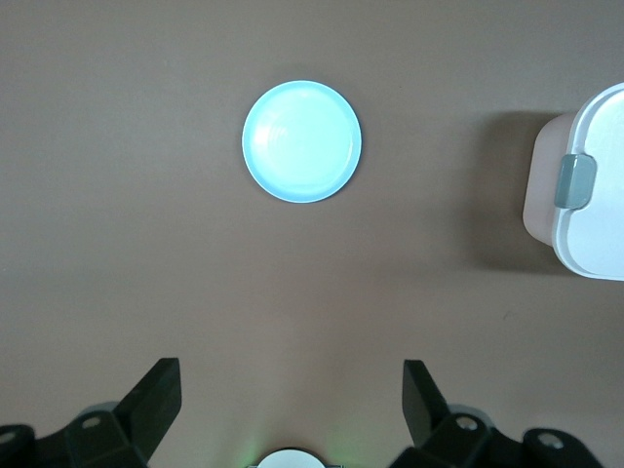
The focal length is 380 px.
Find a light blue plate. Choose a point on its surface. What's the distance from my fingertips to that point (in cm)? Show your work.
Where the fingertips would meet: pixel (291, 381), depth ≈ 16.4 cm
Light blue plate: pixel (302, 136), depth ≈ 59.5 cm
Forward = object depth - fingertip depth = 59.5 - 16.4 = 43.1 cm
Right of the fingertips ≈ -0.9 cm
Down from the fingertips ≈ -22.3 cm
Straight-line distance = sqrt(forward^2 + right^2 + down^2) = sqrt(43.1^2 + (-0.9)^2 + (-22.3)^2) = 48.5 cm
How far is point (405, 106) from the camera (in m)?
0.590
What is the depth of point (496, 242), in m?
0.627
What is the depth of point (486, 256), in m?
0.632
